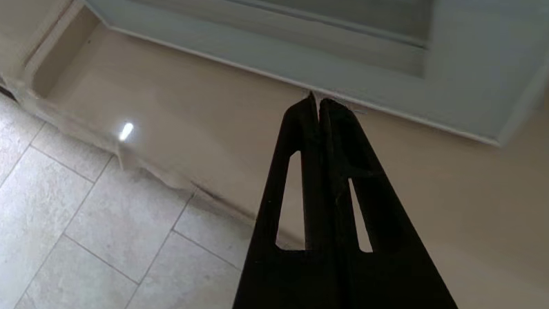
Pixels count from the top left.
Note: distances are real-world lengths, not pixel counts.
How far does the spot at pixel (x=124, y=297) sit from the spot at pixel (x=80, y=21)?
103.3 cm

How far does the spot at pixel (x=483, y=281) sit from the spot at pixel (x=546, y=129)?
12.8 cm

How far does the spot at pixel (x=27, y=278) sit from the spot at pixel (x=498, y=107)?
152.9 cm

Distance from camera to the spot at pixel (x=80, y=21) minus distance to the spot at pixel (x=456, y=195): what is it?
13.4 cm

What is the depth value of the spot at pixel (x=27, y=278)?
143.0 cm

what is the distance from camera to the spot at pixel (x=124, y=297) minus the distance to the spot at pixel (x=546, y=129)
97.7 cm

